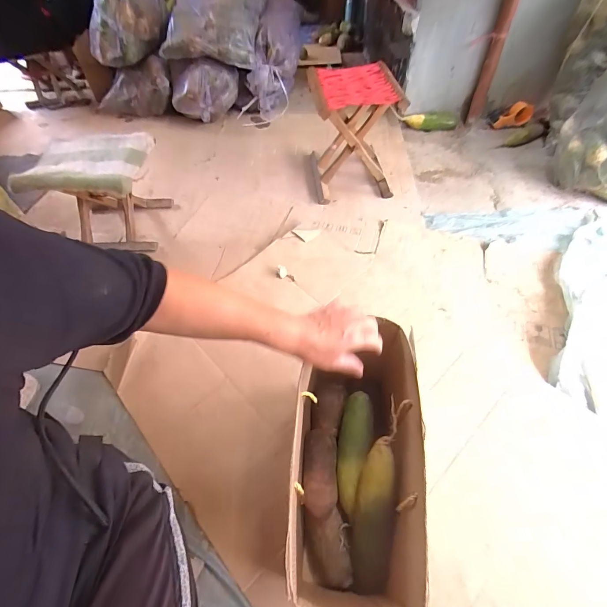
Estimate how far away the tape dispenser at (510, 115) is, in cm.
141.2
